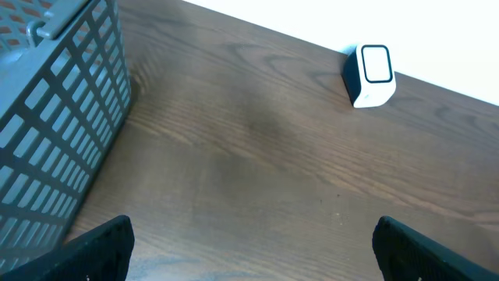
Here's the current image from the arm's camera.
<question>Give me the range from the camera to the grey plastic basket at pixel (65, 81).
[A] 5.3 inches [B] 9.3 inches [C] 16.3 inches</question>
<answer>B</answer>
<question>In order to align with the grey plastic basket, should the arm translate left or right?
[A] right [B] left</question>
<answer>B</answer>
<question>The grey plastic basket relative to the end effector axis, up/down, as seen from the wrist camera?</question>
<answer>up by 0.7 inches</answer>
